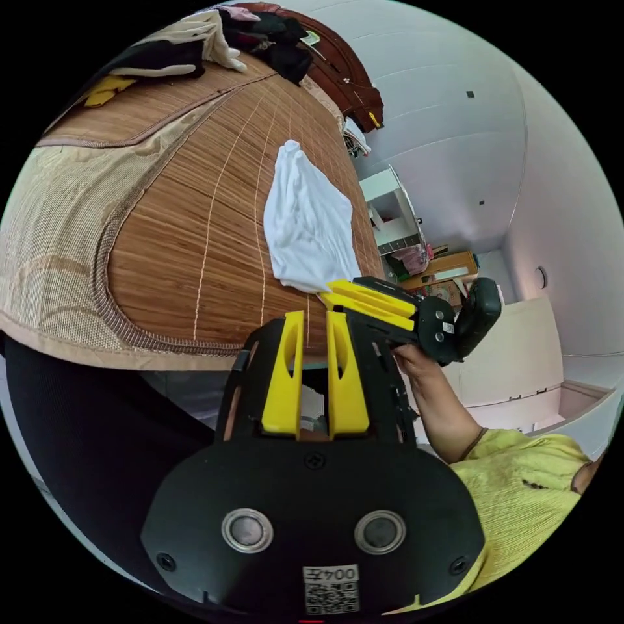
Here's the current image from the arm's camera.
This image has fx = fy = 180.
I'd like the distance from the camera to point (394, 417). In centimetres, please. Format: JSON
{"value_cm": 6.3}
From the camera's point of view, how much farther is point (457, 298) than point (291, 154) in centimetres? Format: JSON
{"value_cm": 305.8}
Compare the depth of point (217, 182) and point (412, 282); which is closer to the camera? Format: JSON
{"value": "point (217, 182)"}
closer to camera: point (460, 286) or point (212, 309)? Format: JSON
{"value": "point (212, 309)"}
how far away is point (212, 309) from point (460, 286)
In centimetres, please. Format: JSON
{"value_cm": 468.8}
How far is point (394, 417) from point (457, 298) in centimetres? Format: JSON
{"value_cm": 458.1}
